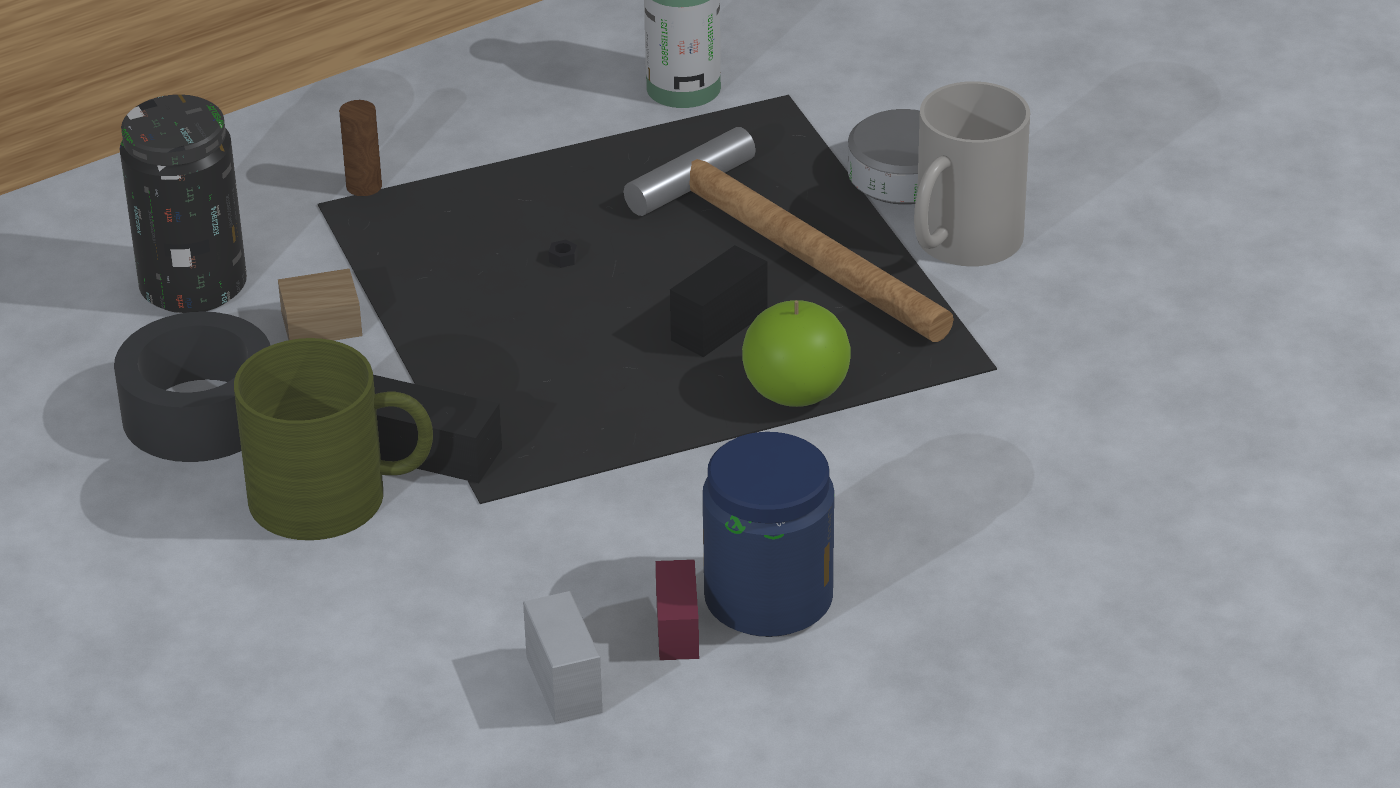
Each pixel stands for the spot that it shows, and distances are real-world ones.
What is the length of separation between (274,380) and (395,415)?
0.280ft

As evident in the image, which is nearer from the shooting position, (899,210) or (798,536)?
(798,536)

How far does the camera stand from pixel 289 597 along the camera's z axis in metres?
2.297

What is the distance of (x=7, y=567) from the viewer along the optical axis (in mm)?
2325

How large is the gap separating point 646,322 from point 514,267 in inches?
4.72

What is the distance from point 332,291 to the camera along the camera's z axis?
2.512 m

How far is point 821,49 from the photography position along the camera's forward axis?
9.219ft

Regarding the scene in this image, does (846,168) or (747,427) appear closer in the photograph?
(747,427)

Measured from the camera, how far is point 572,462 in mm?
2401

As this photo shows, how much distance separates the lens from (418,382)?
2.473 m

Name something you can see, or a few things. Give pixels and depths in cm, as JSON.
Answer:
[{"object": "mug", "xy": [316, 438], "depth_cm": 229.0}, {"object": "block", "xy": [563, 657], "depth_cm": 217.6}]

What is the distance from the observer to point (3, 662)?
7.387 feet

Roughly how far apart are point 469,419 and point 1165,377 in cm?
49.3

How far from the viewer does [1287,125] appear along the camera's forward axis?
2.715 meters

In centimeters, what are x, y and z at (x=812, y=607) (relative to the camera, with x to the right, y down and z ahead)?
(7.2, 13.7, 225.1)

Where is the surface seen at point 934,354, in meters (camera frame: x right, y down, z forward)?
(0.166, -0.028, 2.490)

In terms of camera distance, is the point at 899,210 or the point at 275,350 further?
the point at 899,210

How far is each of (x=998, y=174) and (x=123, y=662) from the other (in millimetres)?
727
